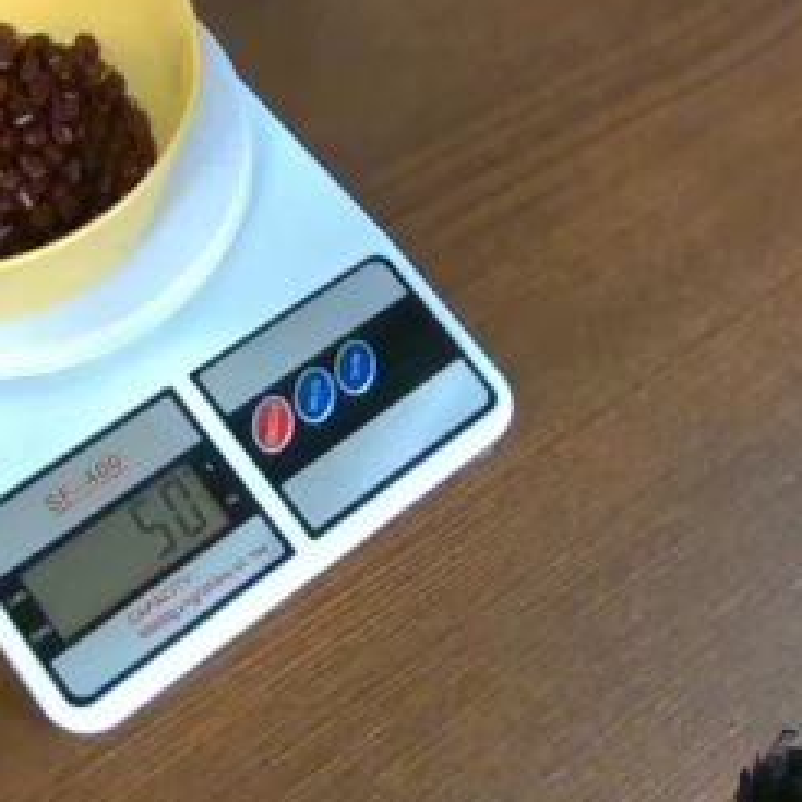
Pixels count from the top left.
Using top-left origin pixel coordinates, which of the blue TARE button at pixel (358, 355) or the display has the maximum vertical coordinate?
The display
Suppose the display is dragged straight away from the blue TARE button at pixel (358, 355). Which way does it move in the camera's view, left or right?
Left
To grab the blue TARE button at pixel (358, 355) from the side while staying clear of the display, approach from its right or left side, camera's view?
Right
